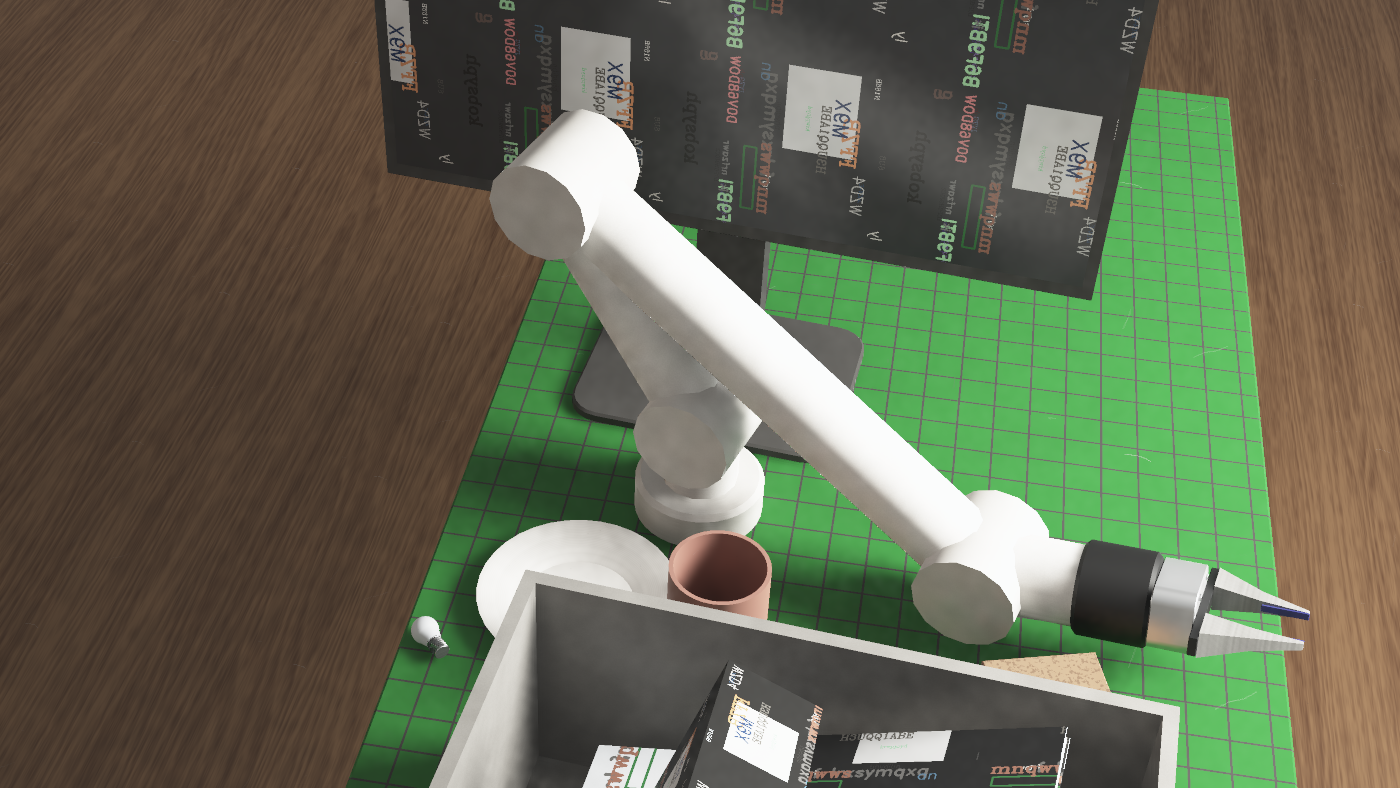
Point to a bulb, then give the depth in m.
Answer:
(429,636), 1.325 m

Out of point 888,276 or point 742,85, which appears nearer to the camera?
point 742,85

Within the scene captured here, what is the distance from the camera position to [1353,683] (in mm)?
2448

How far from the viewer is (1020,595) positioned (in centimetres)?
130.2

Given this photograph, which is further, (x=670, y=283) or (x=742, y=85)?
(x=742, y=85)

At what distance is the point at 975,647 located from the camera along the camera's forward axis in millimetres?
1360

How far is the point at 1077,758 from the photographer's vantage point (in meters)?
1.139

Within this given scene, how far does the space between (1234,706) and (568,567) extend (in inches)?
19.16

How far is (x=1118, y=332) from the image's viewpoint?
1.646 metres

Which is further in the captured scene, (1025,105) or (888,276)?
(888,276)

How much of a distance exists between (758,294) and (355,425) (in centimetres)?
134.7

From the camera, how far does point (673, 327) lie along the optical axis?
1.311m

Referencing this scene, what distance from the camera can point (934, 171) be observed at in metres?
1.393

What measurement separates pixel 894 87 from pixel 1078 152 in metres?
0.140

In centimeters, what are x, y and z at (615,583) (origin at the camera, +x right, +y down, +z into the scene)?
(-6.2, 13.9, 138.7)

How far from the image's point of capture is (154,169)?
10.537 ft

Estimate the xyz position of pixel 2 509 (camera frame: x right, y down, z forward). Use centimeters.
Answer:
(-95.3, 15.8, 258.2)

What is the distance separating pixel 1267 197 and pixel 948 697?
2377mm
